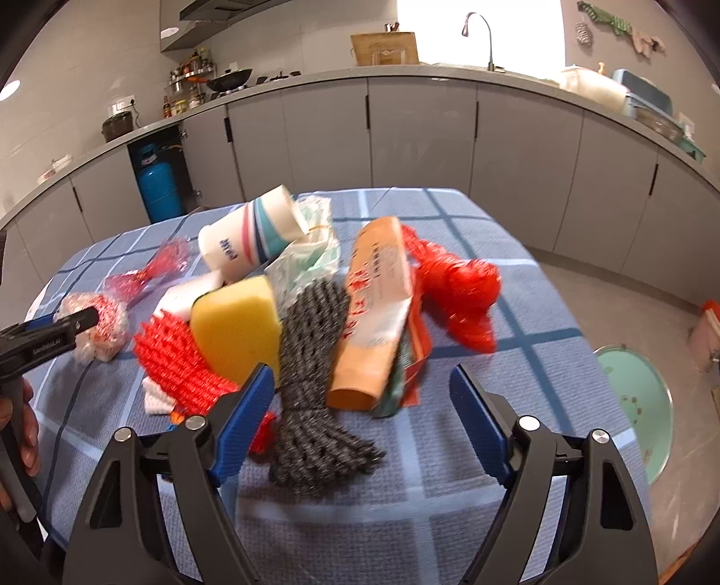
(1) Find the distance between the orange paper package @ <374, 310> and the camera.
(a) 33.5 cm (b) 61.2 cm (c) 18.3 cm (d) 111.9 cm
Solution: c
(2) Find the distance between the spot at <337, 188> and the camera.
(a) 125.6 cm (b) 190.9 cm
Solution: a
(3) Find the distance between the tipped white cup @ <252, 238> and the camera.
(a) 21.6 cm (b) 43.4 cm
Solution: a
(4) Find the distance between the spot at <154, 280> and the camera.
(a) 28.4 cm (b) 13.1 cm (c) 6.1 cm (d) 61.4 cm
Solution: a
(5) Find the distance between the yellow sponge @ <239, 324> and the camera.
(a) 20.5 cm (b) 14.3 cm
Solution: b
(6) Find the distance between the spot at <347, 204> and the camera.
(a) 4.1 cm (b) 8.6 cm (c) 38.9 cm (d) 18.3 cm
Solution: c
